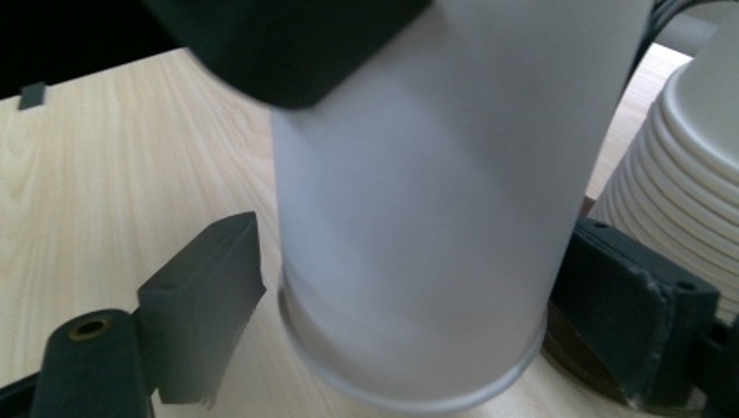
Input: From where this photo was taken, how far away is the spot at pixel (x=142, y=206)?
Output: 255mm
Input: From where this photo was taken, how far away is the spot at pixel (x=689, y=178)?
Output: 105mm
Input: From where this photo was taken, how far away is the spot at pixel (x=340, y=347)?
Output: 91mm
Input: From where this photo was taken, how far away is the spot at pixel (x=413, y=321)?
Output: 67mm
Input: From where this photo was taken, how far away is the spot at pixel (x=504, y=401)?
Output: 161mm
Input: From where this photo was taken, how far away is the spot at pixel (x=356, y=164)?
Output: 56mm
